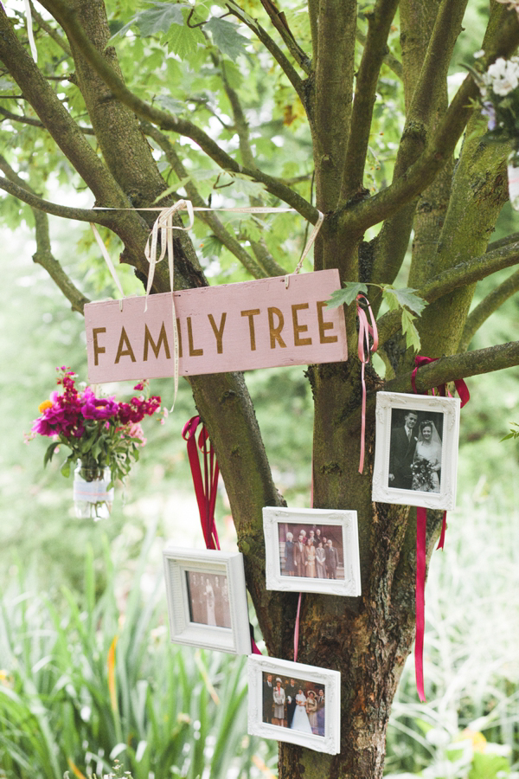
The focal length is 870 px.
Measured point to point, the framed wedding photograph near (416, 450) and the flower bouquet near (92, 440) are 73 cm apart.
The direct distance between the pink ribbon near (365, 360) and the glass jar vase near (92, 492) works out to 79 cm.
Along the camera's viewing axis, the flower bouquet near (92, 440) is 179 cm out.
Relative to the camera, the framed wedding photograph near (416, 450) sits at a depth of 134 cm.
The glass jar vase near (92, 492) has a depth from the camera of 185 cm.
